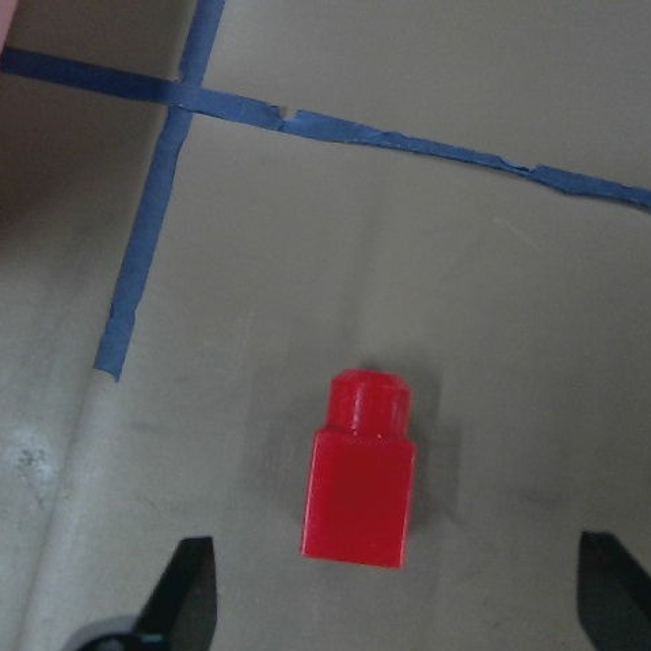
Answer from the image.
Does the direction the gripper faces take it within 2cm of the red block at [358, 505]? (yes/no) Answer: yes
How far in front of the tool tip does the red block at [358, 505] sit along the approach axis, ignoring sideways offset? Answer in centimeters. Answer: 3cm
